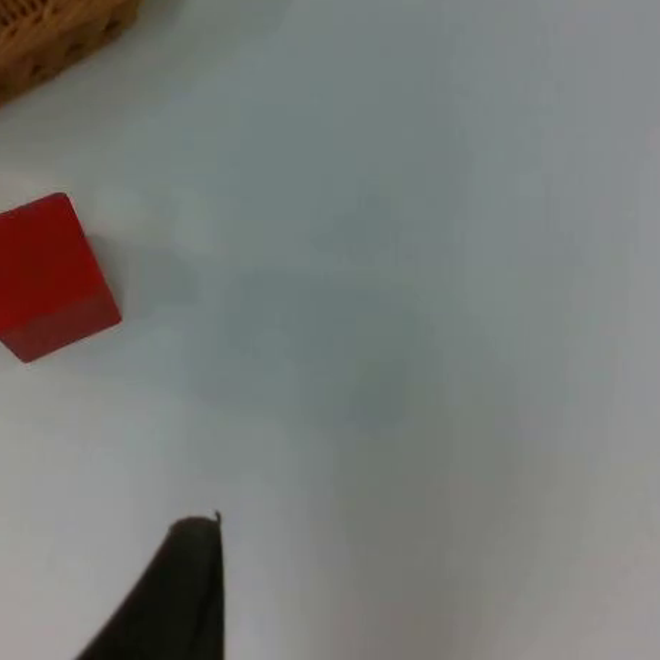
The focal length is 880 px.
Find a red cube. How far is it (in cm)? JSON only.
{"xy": [42, 291], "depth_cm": 35.7}
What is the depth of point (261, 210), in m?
0.421
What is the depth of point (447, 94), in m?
0.439
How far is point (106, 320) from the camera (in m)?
0.392
